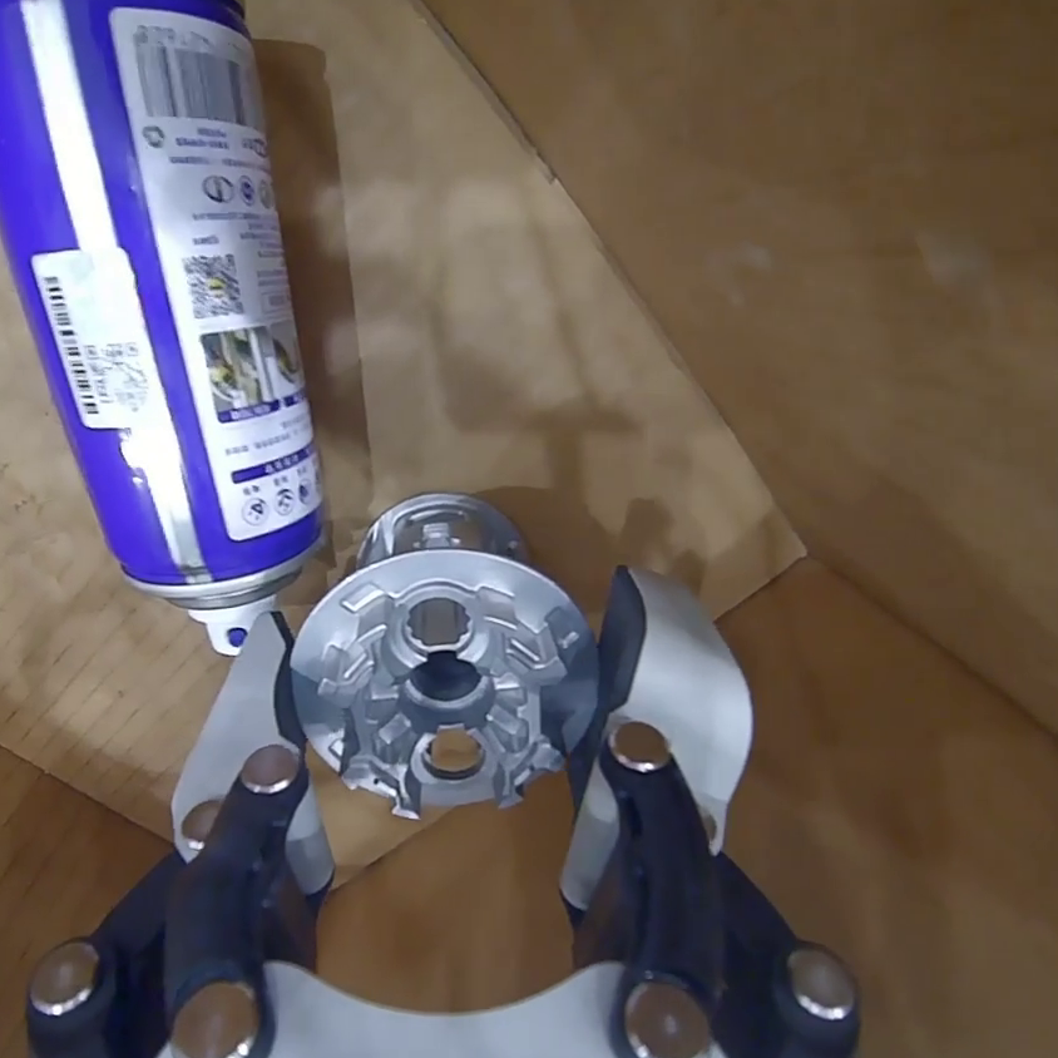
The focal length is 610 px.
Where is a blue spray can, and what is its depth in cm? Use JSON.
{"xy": [151, 263], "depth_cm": 9.2}
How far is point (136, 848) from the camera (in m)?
0.200
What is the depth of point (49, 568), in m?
0.160
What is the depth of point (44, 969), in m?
0.069
